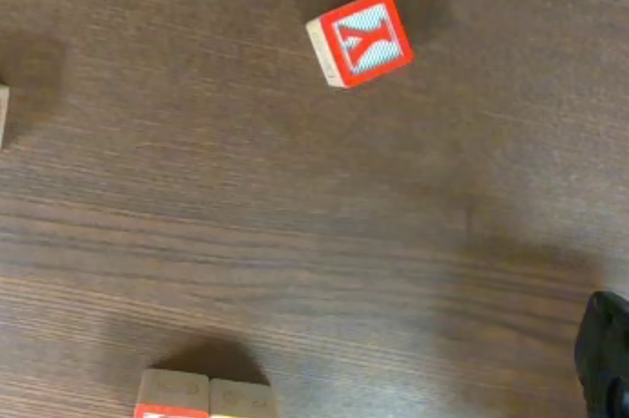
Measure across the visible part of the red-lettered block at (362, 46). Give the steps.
Real size: about 3.0 cm
Edge pixels: (346, 5), (375, 77)
Apparent size = sqrt((375 - 346)^2 + (77 - 5)^2) = 78 px
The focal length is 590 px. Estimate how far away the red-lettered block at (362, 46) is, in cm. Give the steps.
Distance = focal length * real size / apparent size = 590 * 3.0 / 78 = 22.7 cm
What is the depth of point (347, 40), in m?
0.228
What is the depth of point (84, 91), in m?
0.253
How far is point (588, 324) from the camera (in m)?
0.091
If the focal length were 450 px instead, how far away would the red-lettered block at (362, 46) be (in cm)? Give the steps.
Distance = focal length * real size / apparent size = 450 * 3.0 / 78 = 17.3 cm
